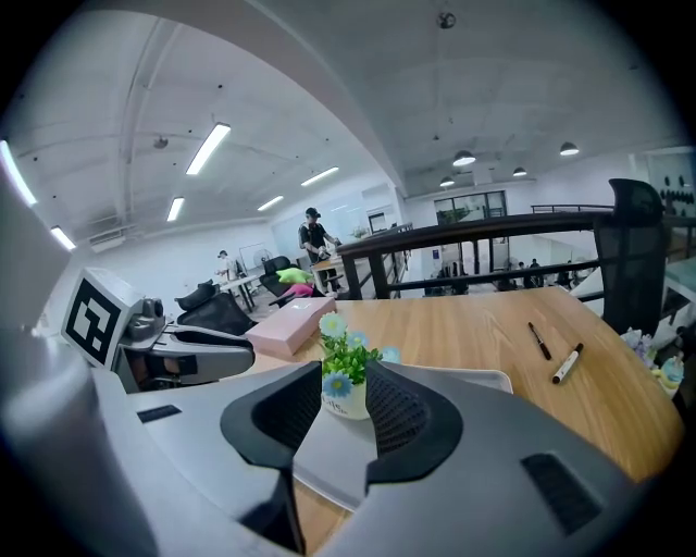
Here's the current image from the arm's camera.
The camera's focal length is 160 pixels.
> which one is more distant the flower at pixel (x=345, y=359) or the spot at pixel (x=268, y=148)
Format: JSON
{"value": "spot at pixel (x=268, y=148)"}
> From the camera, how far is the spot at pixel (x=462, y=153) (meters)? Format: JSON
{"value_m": 2.5}
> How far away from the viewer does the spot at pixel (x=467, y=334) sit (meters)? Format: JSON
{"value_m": 0.4}
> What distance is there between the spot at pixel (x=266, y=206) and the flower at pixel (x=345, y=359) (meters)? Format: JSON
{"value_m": 6.1}
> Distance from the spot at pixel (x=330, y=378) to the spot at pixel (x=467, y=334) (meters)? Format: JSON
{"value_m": 0.4}
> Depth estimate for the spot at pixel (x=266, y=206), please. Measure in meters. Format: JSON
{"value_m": 5.1}
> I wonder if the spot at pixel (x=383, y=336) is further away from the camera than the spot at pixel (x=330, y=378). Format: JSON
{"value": true}
